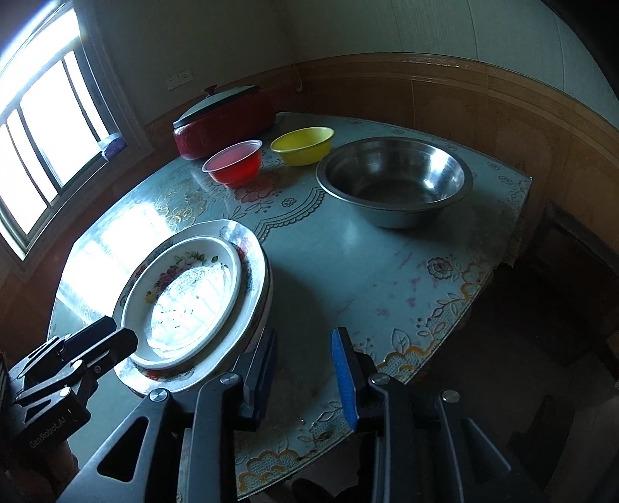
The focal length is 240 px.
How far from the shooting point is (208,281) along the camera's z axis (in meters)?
0.23

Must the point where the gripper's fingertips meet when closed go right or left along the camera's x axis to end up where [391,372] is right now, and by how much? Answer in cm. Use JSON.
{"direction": "right", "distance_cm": 6.4}

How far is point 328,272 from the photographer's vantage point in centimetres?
23.2

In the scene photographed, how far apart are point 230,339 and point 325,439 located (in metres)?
0.10

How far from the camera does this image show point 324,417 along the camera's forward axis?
14.8 cm

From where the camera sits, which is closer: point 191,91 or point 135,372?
point 135,372

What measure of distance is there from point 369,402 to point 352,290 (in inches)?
5.70

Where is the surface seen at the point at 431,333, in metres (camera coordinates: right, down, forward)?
(0.102, 0.052, 0.167)

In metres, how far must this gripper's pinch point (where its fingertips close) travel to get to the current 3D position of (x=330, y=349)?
0.06

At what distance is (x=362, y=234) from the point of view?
0.25 m

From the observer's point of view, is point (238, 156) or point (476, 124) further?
point (476, 124)

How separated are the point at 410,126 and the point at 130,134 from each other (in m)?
1.59

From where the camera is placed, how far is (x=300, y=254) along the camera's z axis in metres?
0.26

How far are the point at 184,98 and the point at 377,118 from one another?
117.2 centimetres

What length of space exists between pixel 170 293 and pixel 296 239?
0.16 m

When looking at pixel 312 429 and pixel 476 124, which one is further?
pixel 476 124

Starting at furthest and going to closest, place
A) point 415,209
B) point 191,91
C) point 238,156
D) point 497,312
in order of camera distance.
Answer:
point 191,91 → point 497,312 → point 238,156 → point 415,209

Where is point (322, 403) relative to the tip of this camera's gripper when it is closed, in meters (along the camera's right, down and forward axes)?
(0.012, 0.063, 0.026)

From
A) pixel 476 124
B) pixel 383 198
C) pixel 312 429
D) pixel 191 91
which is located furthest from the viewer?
pixel 191 91

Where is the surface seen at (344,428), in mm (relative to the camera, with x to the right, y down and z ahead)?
(28, 113, 140)

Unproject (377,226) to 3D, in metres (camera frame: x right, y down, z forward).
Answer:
(0.081, -0.048, 0.256)

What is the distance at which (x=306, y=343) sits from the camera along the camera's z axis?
7.49 inches

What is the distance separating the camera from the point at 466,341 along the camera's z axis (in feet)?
2.71

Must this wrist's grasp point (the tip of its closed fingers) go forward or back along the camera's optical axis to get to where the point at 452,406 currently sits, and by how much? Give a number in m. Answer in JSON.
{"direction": "back", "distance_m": 0.070}

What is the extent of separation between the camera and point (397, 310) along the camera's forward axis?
0.619ft

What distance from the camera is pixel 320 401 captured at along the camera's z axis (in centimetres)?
15.7

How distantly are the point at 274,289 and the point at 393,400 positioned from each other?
7.04 inches
